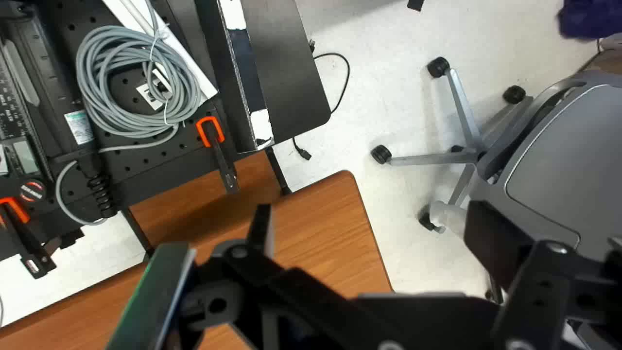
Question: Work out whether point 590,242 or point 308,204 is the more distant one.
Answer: point 590,242

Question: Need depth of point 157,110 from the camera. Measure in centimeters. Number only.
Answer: 47.4

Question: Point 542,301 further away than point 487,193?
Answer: no

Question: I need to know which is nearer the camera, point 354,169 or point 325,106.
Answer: point 325,106

